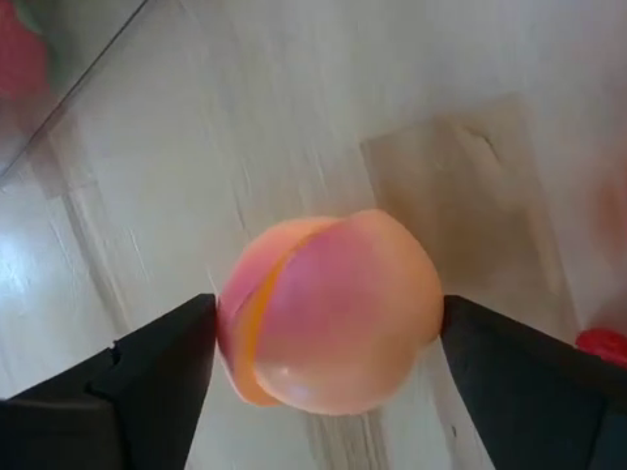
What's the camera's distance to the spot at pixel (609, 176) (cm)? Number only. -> 11.2
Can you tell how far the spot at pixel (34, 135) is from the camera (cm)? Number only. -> 14.0
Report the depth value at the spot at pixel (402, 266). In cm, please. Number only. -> 10.0
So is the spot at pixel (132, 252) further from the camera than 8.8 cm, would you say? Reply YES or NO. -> YES
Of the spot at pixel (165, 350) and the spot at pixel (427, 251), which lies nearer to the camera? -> spot at pixel (165, 350)
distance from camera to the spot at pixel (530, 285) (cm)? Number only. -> 11.9
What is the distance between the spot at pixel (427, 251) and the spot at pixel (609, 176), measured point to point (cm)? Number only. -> 4.9
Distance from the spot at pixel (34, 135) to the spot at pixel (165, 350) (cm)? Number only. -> 11.3
